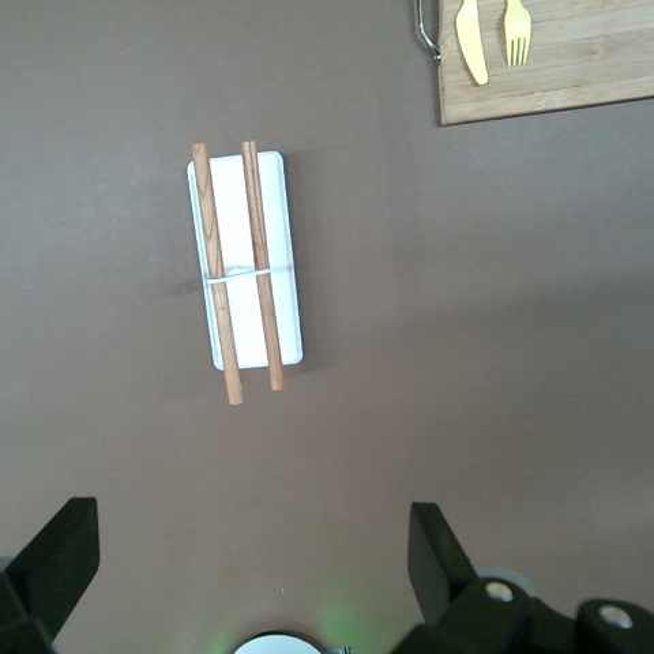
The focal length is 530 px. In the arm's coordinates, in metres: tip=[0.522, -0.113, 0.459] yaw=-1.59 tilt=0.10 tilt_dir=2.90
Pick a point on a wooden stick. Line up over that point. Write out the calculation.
Wooden stick: pixel (199, 150)
Going straight down, the gripper lands at: (287, 314)
Gap right in the image ≈ -0.071 m
Gap up in the image ≈ 0.166 m
Image right, in the arm's axes = (cos(yaw), sin(yaw)) = (cos(-1.59), sin(-1.59)) = (-0.019, -1.000)
Image up, in the arm's axes = (-sin(yaw), cos(yaw)) = (1.000, -0.019)
Move = gap right × image right + gap up × image up = -0.071 × (-0.019, -1.000) + 0.166 × (1.000, -0.019) = (0.167, 0.068) m
Target = tip + move = (0.522, -0.113) + (0.167, 0.068) = (0.689, -0.045) m
Length of the move = √(0.167² + 0.068²) = 0.180 m
Lined up to begin with (within 0.02 m)? 0.180 ≥ 0.02, so no
